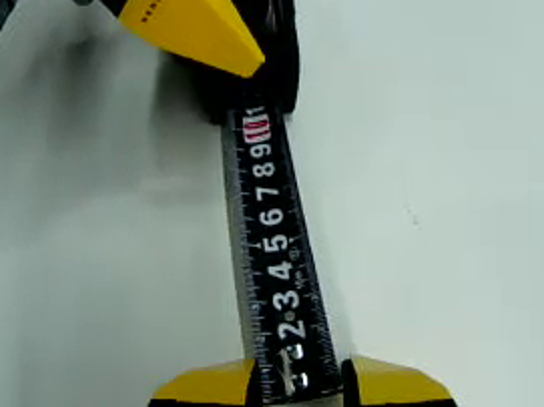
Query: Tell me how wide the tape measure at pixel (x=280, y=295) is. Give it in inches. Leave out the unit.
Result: 1.0
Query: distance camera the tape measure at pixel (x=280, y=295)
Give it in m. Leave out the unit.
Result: 0.125
